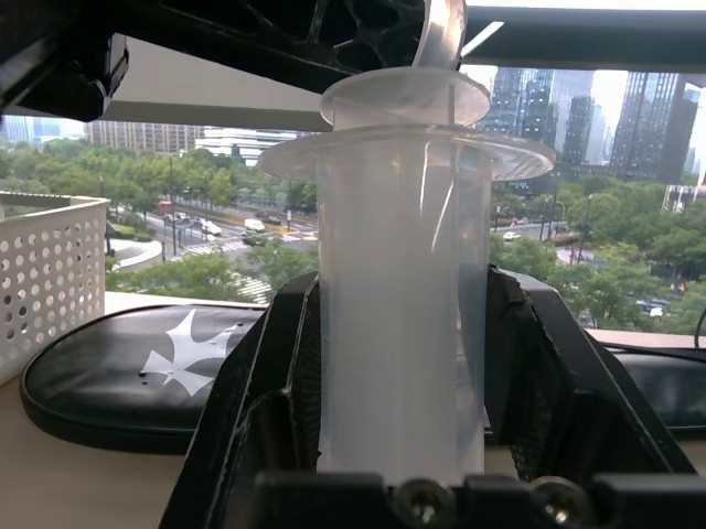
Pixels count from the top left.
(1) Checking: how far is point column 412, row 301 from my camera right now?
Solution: That's 85 millimeters.
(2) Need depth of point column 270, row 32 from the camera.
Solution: I'd say 80 millimeters.
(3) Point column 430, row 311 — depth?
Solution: Its depth is about 85 millimeters.
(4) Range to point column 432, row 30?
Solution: I'd estimate 85 millimeters.
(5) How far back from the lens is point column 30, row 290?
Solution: About 304 millimeters from the camera.
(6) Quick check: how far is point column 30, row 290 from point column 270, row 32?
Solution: The distance is about 312 millimeters.
